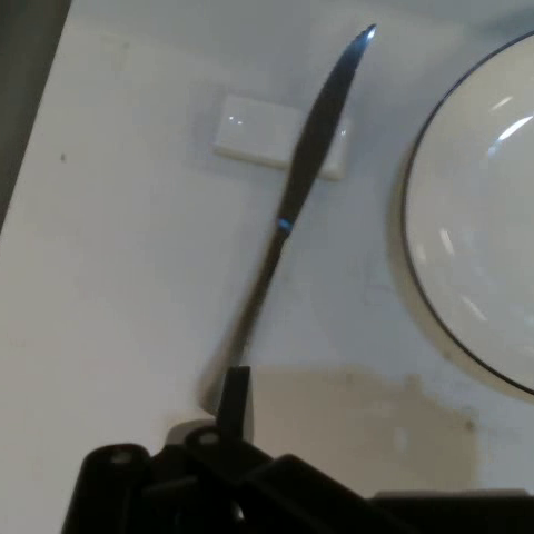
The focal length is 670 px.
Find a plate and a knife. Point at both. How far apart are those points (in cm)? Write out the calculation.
Plate: at (532, 213), depth ≈ 35.0 cm
Knife: at (297, 199), depth ≈ 37.7 cm
Offset in the image plane ≈ 12.1 cm
Depth offset = 37.7 − 35.0 = 2.7 cm
Straight-line distance = √(offset in the image plane² + depth offset²) = √(12.1² + 2.7²) = 12.4 cm
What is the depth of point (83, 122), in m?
0.413
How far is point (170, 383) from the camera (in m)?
0.388
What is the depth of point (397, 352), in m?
0.362
